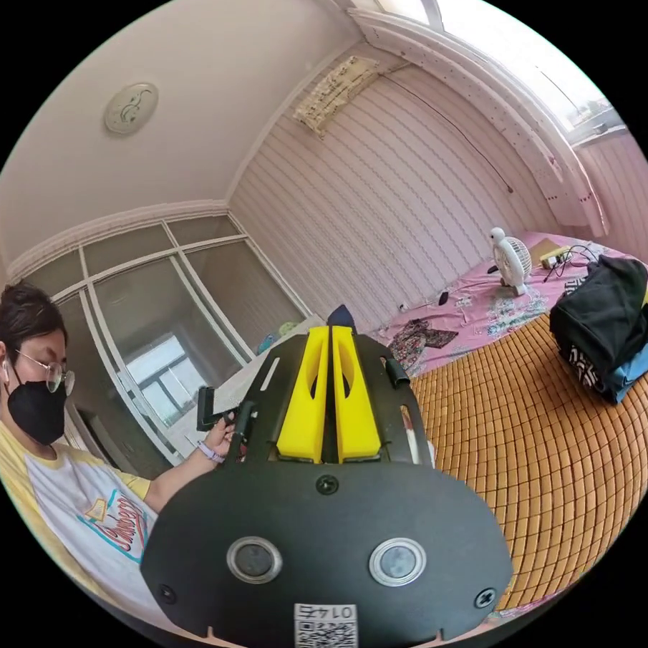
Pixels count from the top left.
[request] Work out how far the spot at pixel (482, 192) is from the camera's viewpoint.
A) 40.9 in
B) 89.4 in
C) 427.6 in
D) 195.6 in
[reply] A) 40.9 in
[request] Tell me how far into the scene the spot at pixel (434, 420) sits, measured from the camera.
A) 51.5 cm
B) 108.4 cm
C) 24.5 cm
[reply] A) 51.5 cm
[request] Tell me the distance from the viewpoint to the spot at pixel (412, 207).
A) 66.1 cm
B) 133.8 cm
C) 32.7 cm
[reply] B) 133.8 cm
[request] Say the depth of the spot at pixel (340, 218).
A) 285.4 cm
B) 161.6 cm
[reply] B) 161.6 cm
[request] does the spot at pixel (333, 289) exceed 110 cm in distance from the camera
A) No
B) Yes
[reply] B) Yes
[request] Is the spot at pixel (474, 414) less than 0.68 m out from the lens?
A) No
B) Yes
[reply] B) Yes
